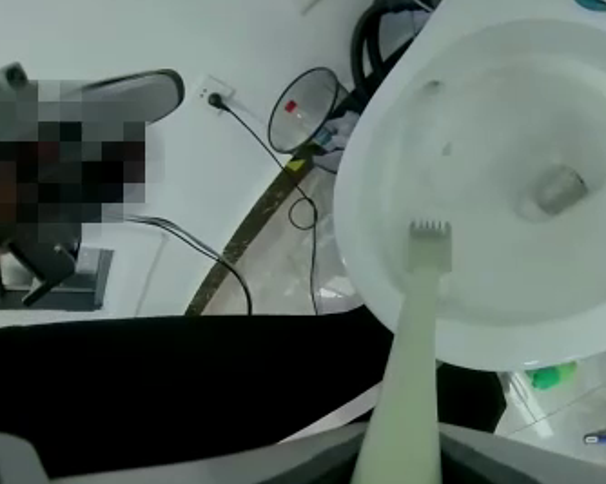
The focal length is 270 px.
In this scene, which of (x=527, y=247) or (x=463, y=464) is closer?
(x=463, y=464)

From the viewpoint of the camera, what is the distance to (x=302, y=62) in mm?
732

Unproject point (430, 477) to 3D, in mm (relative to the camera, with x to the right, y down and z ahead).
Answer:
(29, 63, 51)

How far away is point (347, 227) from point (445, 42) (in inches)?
9.69

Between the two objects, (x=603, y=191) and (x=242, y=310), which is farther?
(x=242, y=310)

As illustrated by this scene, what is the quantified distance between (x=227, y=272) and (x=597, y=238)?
1.319 meters

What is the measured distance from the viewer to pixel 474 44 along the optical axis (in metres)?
0.254

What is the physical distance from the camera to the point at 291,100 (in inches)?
29.94

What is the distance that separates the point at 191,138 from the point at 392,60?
0.606 m

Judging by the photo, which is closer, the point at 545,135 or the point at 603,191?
the point at 603,191

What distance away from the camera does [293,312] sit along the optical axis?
3.215 ft

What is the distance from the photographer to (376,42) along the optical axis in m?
0.673

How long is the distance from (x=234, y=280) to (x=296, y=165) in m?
0.583

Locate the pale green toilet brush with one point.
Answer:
(403, 383)

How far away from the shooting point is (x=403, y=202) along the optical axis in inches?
13.74

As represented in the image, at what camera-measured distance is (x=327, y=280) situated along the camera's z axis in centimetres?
88.9

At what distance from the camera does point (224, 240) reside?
1163mm

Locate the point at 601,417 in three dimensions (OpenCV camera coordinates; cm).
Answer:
(57.3, 34.7, 25.8)
